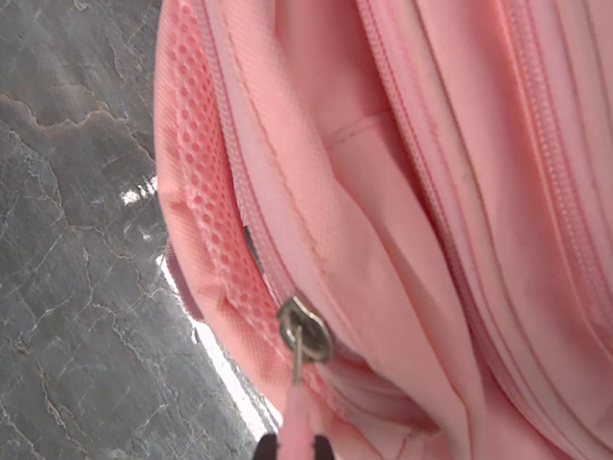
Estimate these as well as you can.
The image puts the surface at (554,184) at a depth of 9.5 cm.
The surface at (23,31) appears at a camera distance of 22.7 cm.
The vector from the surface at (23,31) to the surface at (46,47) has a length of 1.6 cm.
